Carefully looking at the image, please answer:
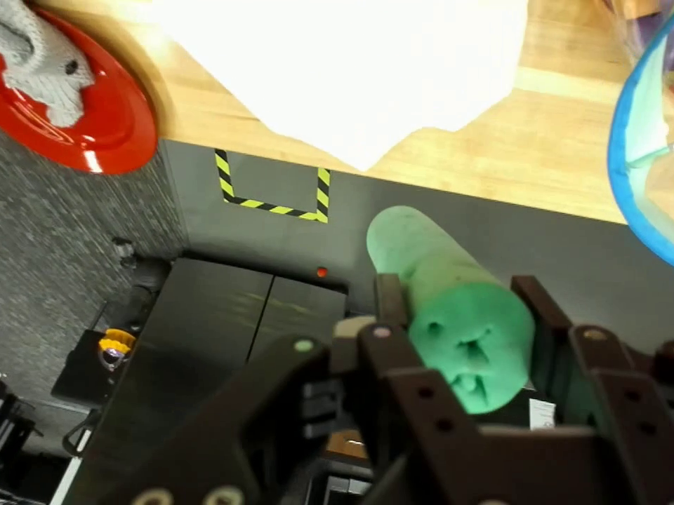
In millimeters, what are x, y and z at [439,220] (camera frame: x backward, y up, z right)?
(-2152, 135, 435)

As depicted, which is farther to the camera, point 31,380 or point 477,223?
point 31,380

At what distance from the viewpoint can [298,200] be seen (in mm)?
2268

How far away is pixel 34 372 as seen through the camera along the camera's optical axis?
4.784 m

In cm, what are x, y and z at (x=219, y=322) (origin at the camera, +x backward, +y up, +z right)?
(-248.0, -33.2, -55.5)

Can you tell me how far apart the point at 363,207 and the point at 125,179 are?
1.108m

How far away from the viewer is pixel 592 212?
2.181 feet

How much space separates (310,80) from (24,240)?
3.007m

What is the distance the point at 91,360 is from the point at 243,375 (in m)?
3.248

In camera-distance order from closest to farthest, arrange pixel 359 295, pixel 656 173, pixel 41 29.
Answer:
pixel 656 173 → pixel 41 29 → pixel 359 295

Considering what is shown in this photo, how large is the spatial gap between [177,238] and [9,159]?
81.0cm

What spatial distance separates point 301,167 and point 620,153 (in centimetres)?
184.5

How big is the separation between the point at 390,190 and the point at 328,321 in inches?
30.83

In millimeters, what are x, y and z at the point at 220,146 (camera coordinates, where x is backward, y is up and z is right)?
(-710, 145, -158)

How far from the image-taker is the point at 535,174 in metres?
0.635

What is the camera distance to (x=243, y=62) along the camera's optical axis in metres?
0.556

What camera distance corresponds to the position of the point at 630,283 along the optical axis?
217.4 centimetres

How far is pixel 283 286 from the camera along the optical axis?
2609 mm

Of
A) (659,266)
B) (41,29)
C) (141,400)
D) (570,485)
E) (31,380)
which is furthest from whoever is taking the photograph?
(31,380)

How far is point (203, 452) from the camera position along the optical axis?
0.087m

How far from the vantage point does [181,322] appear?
96.88 inches

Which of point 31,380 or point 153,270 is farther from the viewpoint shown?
point 31,380

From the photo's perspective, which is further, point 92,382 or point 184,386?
point 92,382
